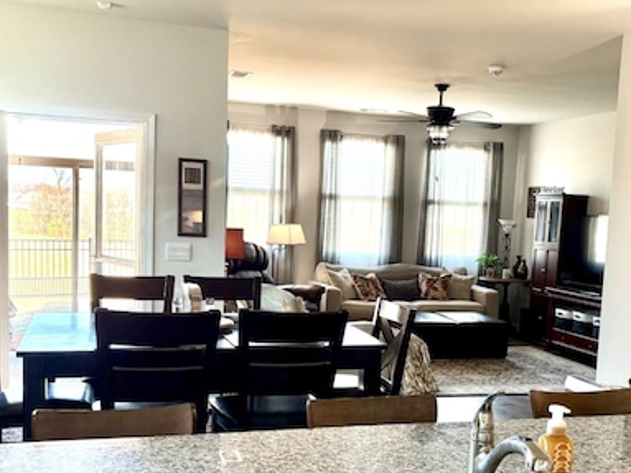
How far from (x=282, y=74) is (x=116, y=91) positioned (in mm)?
2274

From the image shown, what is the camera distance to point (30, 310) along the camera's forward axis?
8.65 meters

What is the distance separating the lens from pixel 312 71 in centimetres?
694

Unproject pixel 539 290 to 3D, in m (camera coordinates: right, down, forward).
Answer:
(2.64, 0.64, 8.75)

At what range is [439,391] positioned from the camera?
19.9 ft

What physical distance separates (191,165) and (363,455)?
396 centimetres

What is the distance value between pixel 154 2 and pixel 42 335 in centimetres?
236

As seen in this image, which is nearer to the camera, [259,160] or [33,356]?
[33,356]

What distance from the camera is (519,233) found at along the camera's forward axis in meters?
10.0

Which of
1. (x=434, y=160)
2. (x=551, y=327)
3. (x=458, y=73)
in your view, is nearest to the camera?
(x=458, y=73)

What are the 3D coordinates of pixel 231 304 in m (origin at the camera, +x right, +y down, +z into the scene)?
(-0.63, 0.51, 5.70)

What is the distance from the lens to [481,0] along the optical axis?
4.43 meters

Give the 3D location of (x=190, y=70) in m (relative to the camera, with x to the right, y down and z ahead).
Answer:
(-0.86, -1.14, 5.41)

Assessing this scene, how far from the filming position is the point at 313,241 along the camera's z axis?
31.3 ft

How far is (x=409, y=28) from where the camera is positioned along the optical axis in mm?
5206

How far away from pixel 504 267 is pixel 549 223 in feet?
4.71

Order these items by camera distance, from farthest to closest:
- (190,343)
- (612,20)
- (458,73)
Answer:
(458,73) > (612,20) > (190,343)

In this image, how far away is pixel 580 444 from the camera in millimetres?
1864

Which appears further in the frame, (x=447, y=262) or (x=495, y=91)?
(x=447, y=262)

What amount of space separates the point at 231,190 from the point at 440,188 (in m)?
2.72

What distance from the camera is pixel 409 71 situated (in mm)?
6744

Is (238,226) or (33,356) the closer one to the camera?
(33,356)

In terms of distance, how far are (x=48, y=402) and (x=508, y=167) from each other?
8.19 meters
